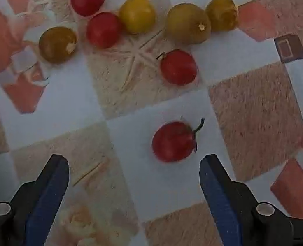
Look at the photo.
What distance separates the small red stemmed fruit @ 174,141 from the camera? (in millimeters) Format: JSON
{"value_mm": 133}
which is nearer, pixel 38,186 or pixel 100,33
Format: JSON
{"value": "pixel 38,186"}
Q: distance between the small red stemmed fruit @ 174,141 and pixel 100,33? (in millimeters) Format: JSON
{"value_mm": 72}
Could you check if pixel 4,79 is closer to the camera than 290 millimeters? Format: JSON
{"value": true}
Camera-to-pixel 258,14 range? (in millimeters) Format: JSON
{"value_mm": 159}
